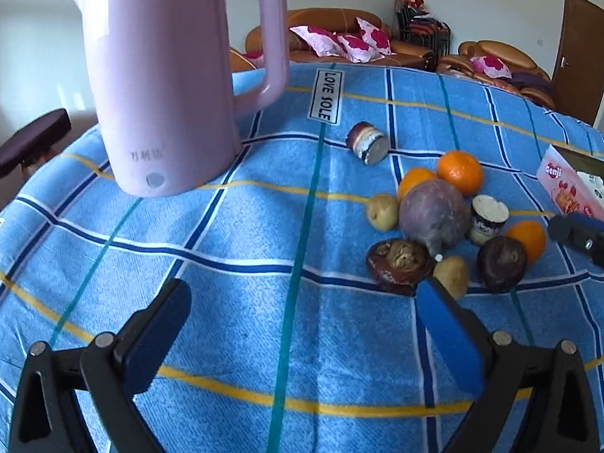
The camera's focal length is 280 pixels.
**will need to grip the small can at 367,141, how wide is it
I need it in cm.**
around 4 cm

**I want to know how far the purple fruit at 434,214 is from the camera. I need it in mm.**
around 152 mm

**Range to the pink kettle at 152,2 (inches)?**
around 5 in

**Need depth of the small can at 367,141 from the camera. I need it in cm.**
around 24 cm

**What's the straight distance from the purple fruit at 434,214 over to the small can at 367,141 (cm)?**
around 11 cm

